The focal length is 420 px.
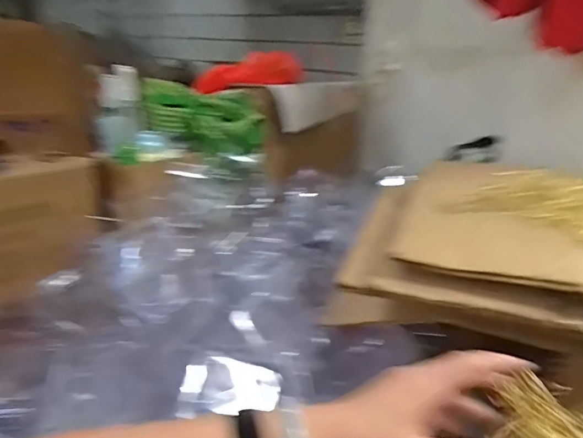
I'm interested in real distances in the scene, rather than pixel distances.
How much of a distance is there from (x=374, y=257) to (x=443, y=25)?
691 millimetres

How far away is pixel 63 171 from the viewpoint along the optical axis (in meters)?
0.605

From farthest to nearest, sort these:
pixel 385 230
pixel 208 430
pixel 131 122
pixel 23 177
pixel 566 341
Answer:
pixel 131 122 > pixel 23 177 > pixel 385 230 > pixel 566 341 > pixel 208 430

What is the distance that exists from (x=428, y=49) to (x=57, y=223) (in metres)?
0.832

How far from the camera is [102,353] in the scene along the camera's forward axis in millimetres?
490

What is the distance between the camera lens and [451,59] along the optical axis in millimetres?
925

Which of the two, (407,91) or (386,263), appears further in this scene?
(407,91)

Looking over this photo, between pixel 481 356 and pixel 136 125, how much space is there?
62.1cm

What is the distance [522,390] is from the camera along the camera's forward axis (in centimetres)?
30.0

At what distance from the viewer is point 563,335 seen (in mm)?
378

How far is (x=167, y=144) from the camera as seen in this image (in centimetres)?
71.9

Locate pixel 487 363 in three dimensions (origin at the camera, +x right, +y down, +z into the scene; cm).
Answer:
(13.6, 10.0, 29.2)

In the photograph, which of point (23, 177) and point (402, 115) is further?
point (402, 115)

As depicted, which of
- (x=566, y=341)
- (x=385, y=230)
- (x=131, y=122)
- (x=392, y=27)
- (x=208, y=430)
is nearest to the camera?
(x=208, y=430)

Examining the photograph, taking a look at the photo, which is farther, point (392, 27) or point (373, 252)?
point (392, 27)

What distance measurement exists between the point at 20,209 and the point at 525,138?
809 mm

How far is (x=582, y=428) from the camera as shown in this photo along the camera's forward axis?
0.928 feet

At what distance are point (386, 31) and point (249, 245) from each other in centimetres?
64.8

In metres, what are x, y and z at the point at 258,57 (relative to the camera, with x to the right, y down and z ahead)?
(-0.071, -0.345, 0.897)

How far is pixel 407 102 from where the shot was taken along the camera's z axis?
1010mm

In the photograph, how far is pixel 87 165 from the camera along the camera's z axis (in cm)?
62.6

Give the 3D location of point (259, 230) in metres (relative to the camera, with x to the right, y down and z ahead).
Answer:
(-0.046, 0.017, 0.613)

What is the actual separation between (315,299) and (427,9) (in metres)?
0.701
